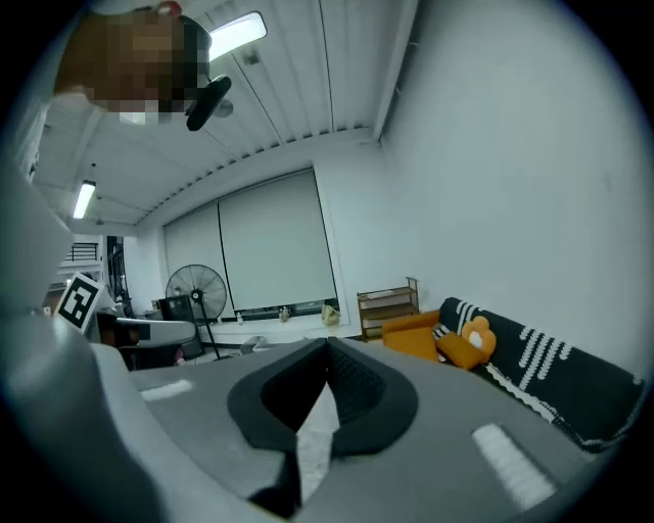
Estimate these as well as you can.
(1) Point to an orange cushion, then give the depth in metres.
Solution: 414,332, 1.07 m
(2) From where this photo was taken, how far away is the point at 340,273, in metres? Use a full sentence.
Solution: From where the picture was taken, the point at 340,273 is about 1.94 m away.
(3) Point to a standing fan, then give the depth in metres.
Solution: 195,291, 1.63 m
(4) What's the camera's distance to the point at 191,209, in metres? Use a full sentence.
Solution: The point at 191,209 sits 2.35 m from the camera.
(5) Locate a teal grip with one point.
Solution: No teal grip in view, so I can't say.
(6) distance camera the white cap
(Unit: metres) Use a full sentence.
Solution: I can't see the white cap here.
